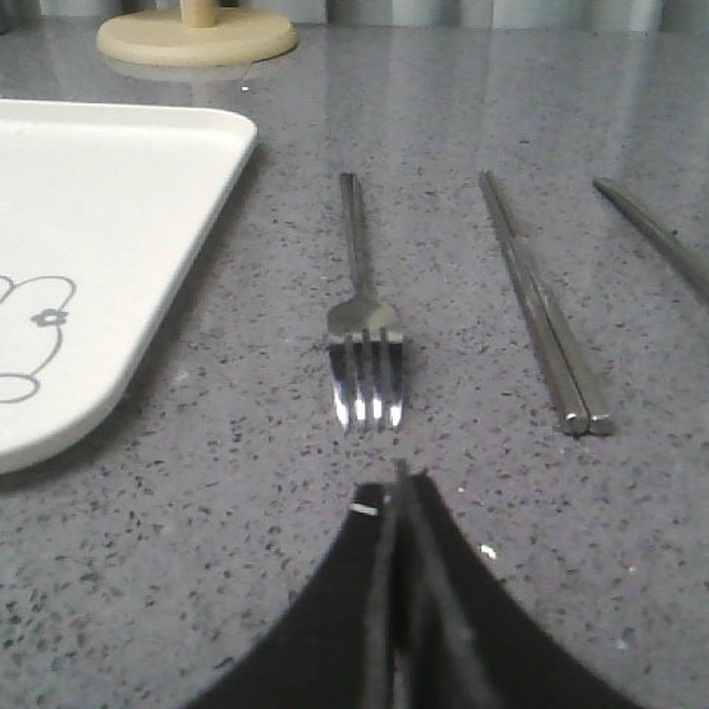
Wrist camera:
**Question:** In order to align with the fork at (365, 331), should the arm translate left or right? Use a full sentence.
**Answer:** Relative to my fingers, the fork at (365, 331) is on my left.

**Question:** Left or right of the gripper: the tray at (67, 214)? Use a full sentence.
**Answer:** To grasp the tray at (67, 214), the jaws have to slide left.

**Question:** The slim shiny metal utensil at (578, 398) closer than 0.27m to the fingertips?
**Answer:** Yes

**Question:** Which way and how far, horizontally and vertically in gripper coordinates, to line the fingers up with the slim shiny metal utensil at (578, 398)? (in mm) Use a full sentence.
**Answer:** To center the slim shiny metal utensil at (578, 398) on the tool axis, the gripper moves 53mm right and 21mm down.

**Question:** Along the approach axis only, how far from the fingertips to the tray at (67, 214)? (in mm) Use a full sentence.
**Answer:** In the gripper's forward direction, the gap from the tips to the tray at (67, 214) measures 211mm.

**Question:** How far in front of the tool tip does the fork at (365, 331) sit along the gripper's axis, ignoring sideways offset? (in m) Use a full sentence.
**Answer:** To be level with the fork at (365, 331), the gripper must still advance 0.119m.

